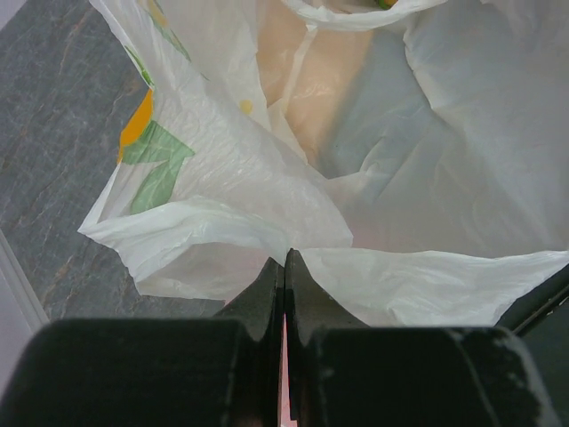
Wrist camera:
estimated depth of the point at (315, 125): 341 millimetres.
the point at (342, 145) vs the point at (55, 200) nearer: The point at (342, 145).
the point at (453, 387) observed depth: 30 millimetres.
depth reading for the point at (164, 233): 144 millimetres.
